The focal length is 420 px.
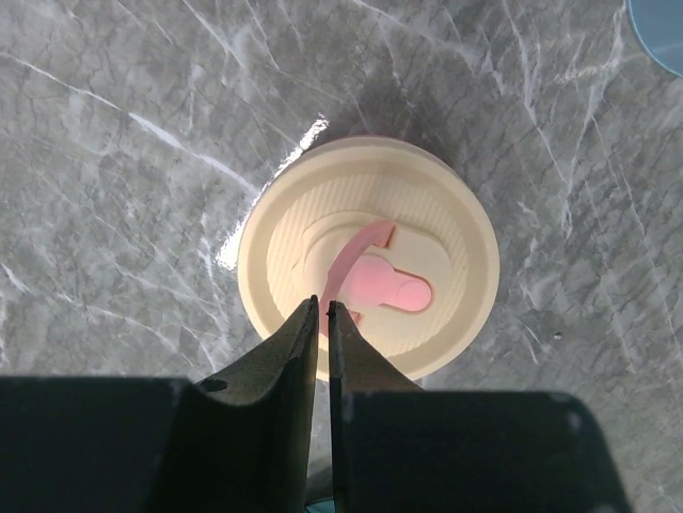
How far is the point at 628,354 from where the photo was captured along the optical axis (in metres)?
0.265

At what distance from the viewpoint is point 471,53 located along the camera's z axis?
208mm

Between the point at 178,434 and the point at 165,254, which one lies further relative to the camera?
the point at 165,254

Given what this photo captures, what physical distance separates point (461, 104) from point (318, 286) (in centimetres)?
12.2

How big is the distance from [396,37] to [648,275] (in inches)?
7.86

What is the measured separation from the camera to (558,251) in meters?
0.243

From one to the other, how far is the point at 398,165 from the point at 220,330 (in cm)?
17.1

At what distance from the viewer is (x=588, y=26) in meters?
0.201

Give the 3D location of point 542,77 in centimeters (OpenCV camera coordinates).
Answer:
(10.3, -9.2, 21.0)

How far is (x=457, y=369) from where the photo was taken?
0.276 meters

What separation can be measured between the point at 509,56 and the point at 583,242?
11.2cm

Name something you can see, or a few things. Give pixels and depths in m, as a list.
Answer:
- thin pink handle (347, 251): 0.175 m

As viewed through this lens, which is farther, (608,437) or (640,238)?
(608,437)

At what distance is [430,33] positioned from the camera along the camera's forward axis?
0.676 feet

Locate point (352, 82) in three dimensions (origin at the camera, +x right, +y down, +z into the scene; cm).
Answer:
(0.7, -9.1, 21.6)

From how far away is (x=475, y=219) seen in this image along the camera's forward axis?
17.2 cm

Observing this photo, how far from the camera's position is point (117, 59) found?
0.218 m

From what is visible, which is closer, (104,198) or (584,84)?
(584,84)
